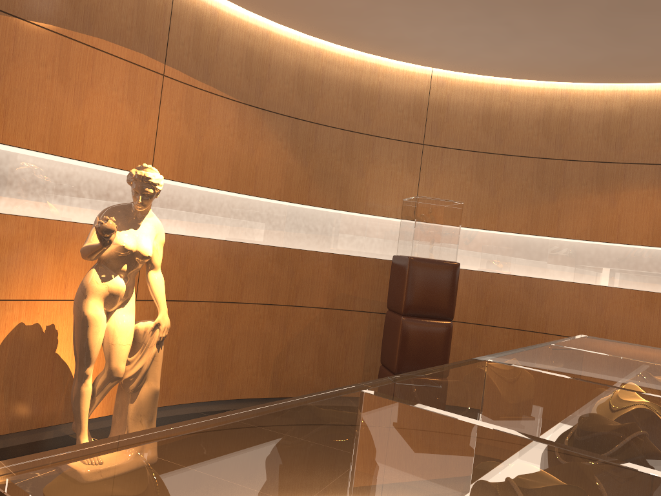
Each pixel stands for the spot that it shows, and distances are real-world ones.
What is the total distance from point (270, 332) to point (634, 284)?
3.33m

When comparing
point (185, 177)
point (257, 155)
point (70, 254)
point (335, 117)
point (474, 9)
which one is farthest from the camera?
point (335, 117)

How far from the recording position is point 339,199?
17.4ft

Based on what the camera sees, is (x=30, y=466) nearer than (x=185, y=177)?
Yes

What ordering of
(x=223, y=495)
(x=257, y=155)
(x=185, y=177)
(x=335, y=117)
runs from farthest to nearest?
(x=335, y=117) > (x=257, y=155) > (x=185, y=177) > (x=223, y=495)

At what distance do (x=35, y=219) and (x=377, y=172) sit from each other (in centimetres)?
301

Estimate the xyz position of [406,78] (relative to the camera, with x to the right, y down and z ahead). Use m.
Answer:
(0.73, -1.62, 5.49)

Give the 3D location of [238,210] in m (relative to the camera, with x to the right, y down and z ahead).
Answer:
(-0.77, -0.31, 4.82)

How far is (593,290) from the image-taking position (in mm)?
5334

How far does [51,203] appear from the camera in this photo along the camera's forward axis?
3623 mm

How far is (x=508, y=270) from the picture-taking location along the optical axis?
554 cm

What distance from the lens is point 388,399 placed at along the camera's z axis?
37.1 inches

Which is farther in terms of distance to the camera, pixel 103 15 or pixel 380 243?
pixel 380 243

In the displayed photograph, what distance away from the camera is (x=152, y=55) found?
4111 millimetres

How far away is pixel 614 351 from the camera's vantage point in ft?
6.74

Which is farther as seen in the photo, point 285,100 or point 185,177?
point 285,100

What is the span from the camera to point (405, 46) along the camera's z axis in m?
4.98

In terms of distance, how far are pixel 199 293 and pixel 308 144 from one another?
5.40 feet

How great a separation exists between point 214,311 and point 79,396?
1526 millimetres

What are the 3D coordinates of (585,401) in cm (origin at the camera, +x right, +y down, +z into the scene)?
(50, 30, 112)

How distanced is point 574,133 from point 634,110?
540 mm

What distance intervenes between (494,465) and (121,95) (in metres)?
3.88

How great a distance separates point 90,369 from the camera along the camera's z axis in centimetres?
333
